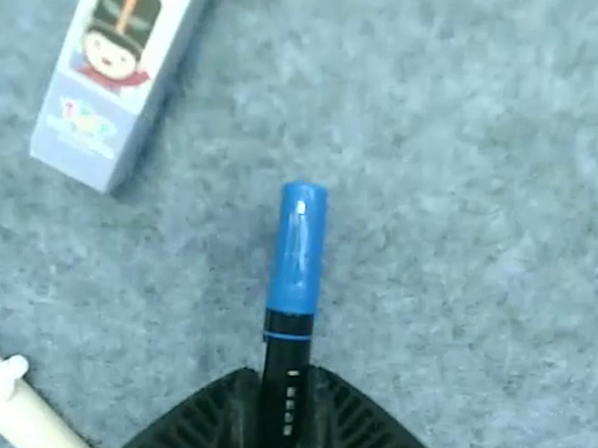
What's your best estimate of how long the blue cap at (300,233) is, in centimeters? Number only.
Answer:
2.7
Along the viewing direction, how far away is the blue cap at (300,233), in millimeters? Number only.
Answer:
114
